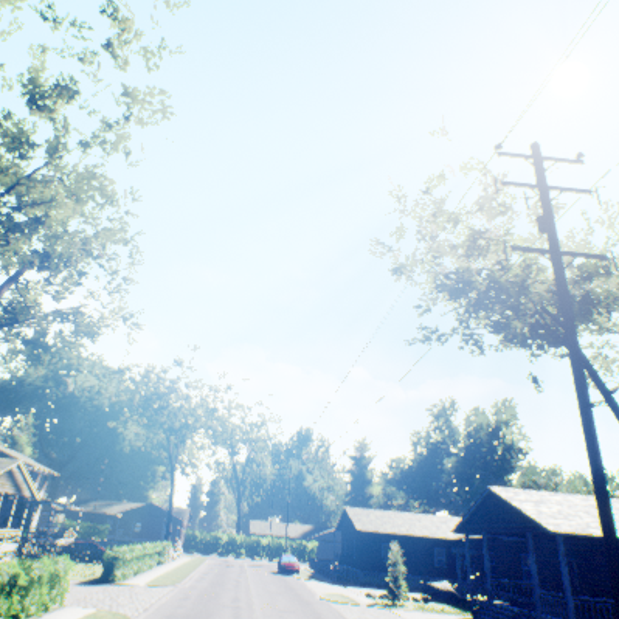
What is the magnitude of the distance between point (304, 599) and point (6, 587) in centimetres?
2038

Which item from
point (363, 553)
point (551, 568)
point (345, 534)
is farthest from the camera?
point (345, 534)

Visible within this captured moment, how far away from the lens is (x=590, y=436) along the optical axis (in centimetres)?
932

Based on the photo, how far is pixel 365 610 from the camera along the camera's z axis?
91.1 ft

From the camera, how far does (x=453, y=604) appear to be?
3627cm

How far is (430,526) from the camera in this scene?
51268 millimetres

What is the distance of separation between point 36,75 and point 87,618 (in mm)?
19612

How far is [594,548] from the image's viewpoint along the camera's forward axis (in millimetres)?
28341

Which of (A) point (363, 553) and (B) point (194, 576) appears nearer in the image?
(B) point (194, 576)

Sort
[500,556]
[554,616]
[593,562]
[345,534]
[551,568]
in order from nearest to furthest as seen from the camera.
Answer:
1. [554,616]
2. [593,562]
3. [551,568]
4. [500,556]
5. [345,534]

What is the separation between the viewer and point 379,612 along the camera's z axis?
27926 millimetres

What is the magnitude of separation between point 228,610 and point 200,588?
27.5 ft

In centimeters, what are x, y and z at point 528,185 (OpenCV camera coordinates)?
(483, -280, 1149)

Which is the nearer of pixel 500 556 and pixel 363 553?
pixel 500 556

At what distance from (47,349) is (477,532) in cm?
2743

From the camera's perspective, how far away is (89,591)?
24503 mm

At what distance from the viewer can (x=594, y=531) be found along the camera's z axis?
23316 mm

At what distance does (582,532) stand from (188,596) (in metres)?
19.4

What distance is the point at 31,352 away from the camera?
20607mm

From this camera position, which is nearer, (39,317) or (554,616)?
(39,317)

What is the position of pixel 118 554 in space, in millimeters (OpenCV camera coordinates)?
(-11481, 14555, 29148)

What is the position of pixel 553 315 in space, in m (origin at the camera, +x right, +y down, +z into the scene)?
(10.25, 0.22, 22.15)

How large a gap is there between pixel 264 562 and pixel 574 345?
66.3m
